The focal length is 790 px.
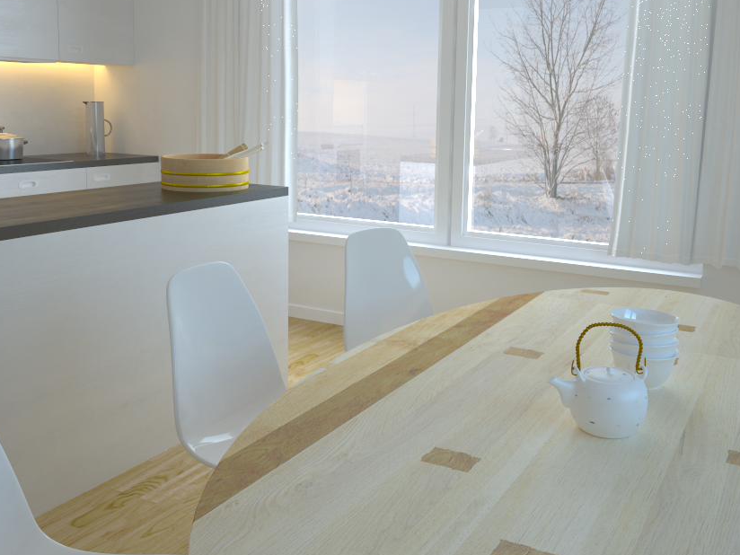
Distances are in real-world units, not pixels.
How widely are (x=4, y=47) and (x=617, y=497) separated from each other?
437cm

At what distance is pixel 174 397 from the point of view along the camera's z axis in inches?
78.5

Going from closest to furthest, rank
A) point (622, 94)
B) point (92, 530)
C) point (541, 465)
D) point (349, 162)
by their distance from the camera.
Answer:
point (541, 465)
point (92, 530)
point (622, 94)
point (349, 162)

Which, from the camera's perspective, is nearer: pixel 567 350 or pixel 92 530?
pixel 567 350

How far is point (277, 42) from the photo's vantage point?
4.66 meters

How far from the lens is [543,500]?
4.18 feet

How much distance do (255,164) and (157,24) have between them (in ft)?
4.07

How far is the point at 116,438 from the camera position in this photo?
292cm

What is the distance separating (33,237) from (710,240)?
2857mm

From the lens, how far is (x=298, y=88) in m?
4.82

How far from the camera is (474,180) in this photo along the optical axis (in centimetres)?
436

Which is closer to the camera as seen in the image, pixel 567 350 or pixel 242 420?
pixel 567 350

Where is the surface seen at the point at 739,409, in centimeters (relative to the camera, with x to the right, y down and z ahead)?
(76, 27, 164)

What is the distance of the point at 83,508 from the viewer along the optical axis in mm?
2723

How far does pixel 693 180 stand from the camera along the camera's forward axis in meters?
3.59

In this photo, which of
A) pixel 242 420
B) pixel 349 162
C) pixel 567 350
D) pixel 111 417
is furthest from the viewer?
pixel 349 162

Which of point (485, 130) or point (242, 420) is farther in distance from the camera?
point (485, 130)

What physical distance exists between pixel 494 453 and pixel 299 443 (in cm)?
35

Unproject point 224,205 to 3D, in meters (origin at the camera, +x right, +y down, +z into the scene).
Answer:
(-0.59, -0.30, 3.25)

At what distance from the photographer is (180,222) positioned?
3046 millimetres

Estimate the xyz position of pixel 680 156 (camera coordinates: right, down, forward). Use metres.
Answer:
(1.44, -0.56, 3.60)

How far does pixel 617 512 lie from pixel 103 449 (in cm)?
211

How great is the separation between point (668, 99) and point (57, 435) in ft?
9.51
